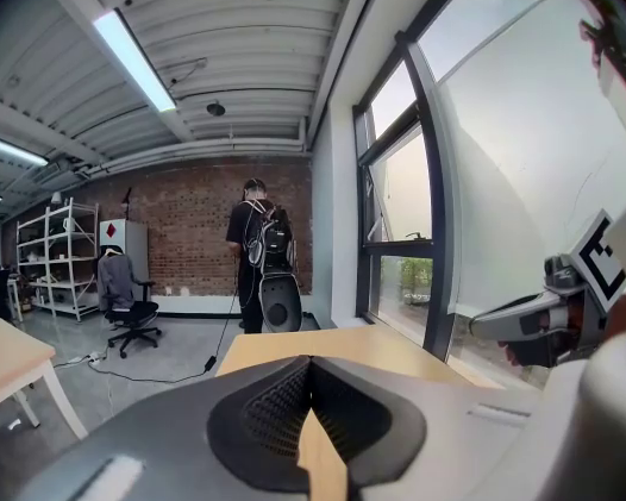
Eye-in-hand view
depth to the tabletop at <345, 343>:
0.6 m
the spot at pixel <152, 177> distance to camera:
2.4 m
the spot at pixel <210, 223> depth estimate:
2.5 m
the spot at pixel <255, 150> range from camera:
2.5 m
